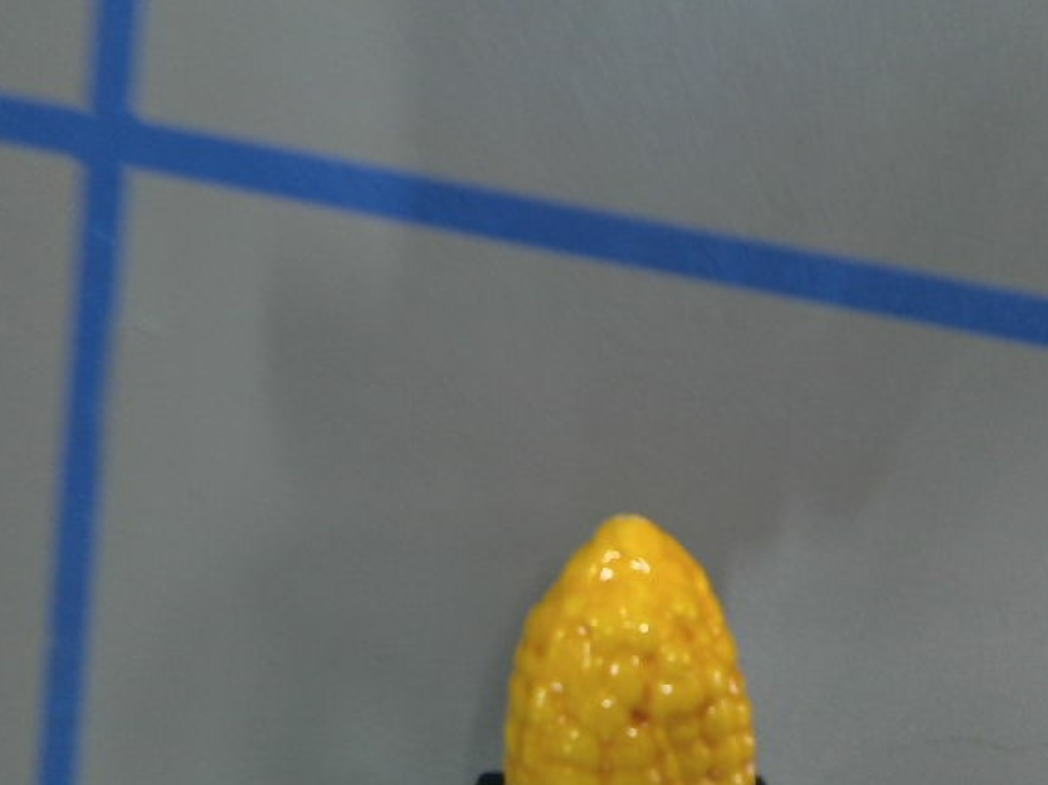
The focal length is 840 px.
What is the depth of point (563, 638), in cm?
14.0
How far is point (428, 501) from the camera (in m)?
0.185
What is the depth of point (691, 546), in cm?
18.2
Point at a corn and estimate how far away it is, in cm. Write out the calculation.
Location: (628, 701)
Edge pixels: (515, 659), (736, 659)
Size in pixels = 736 - 515 = 221 px
True size: about 3.8 cm
Depth = focal length * true size / size in pixels = 840 * 3.8 / 221 = 14.4 cm
